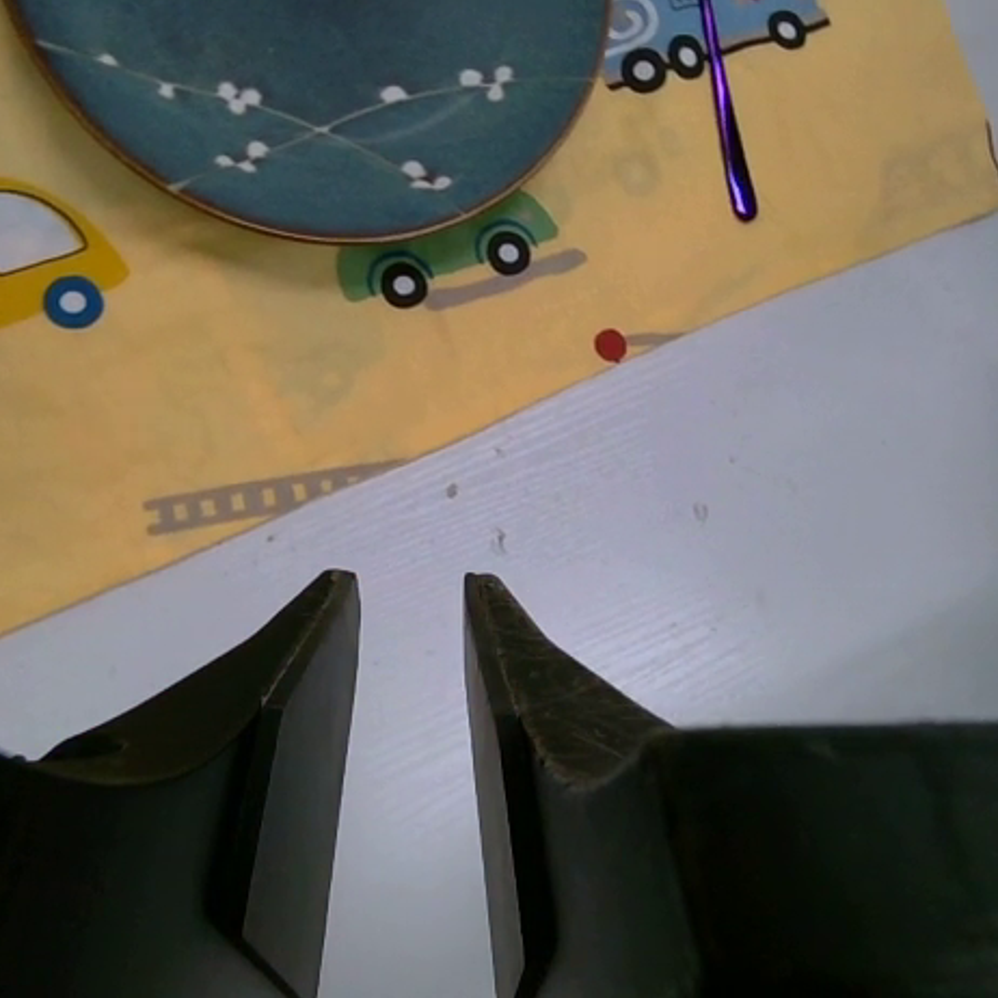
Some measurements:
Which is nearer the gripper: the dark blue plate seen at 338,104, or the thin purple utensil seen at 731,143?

The dark blue plate

